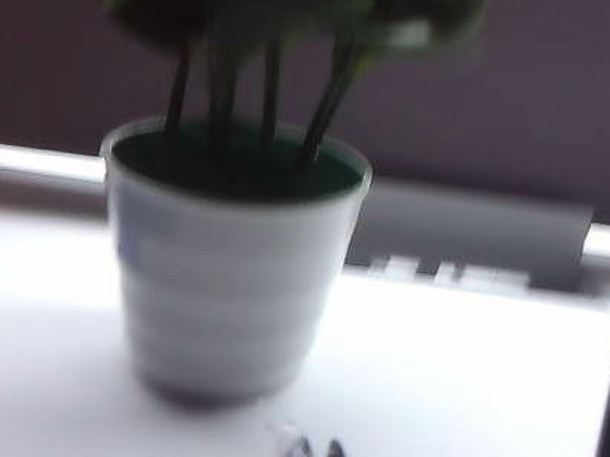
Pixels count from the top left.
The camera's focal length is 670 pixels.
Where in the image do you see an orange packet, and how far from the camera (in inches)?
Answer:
There isn't an orange packet in this view.
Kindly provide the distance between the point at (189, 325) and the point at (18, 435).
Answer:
Measured point to point, the point at (189, 325) and the point at (18, 435) are 4.0 inches apart.
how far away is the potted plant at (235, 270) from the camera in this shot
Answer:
The estimated depth of the potted plant at (235, 270) from the camera is 14.7 inches.
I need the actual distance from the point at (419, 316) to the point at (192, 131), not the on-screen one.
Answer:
A string stretched from the point at (419, 316) to the point at (192, 131) would measure 9.4 inches.
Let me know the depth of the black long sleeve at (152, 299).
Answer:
I can't tell, because I don't see any black long sleeve.
